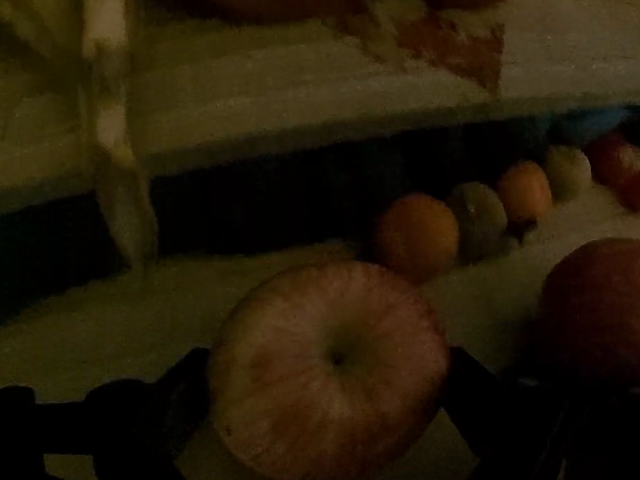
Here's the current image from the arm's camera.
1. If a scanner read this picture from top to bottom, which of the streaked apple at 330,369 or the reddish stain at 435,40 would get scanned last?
the streaked apple
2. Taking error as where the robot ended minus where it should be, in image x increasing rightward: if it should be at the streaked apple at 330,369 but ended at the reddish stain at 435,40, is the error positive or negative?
positive
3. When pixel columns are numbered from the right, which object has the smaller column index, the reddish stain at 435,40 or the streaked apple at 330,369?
the reddish stain
